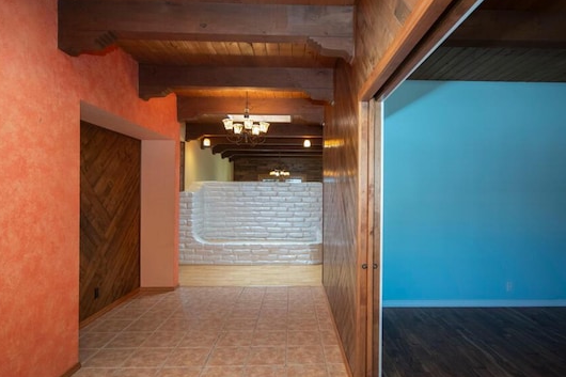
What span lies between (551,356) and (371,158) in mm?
2333

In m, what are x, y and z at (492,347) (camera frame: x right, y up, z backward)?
(1.82, -1.38, -2.59)

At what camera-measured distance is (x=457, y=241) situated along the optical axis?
3600 millimetres

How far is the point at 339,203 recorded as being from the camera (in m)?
3.02

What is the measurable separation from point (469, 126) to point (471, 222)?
113 centimetres

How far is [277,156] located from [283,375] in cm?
1069

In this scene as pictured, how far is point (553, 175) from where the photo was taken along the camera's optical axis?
11.7 feet

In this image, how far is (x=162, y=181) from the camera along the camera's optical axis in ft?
14.9

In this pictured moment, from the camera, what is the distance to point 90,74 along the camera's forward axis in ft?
8.87

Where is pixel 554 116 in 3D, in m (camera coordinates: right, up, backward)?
(3.22, 0.85, -3.58)

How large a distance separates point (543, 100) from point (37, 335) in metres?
5.26

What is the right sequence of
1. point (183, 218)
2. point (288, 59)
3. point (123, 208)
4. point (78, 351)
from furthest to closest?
point (183, 218) → point (123, 208) → point (288, 59) → point (78, 351)

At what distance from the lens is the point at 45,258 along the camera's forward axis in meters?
2.19

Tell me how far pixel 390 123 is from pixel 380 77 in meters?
2.24

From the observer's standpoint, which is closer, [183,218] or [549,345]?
[549,345]

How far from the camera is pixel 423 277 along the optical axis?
3.61 metres

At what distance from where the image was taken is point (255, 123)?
16.8ft

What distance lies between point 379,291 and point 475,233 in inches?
93.4

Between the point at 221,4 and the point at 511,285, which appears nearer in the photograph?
the point at 221,4

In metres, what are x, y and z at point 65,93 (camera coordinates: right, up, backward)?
(-1.56, 0.68, -2.41)

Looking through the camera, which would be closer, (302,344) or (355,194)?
(355,194)

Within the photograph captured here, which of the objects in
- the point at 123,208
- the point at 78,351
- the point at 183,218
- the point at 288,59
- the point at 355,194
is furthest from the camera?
the point at 183,218

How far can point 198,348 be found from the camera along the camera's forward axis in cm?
280
